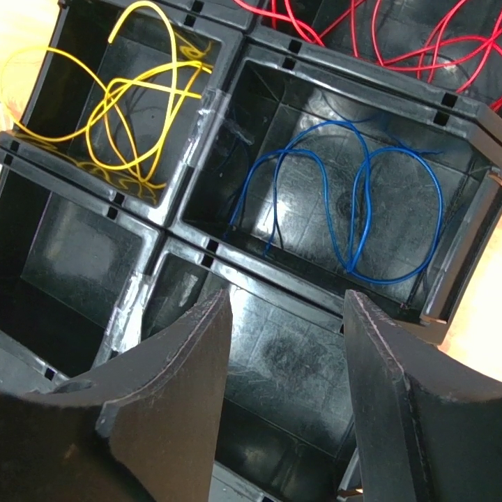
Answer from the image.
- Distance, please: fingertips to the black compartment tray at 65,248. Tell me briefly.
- It measures 11.4 inches.
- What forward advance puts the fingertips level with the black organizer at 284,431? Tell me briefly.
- Estimated 1.0 inches.
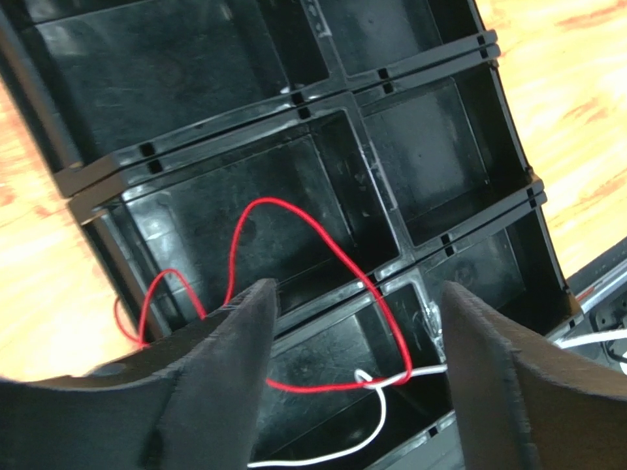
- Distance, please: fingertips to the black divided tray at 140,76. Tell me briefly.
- It measures 9.4 inches.
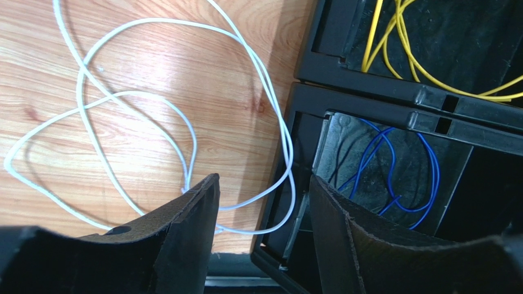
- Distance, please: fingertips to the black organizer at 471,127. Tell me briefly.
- It measures 4.0 inches.
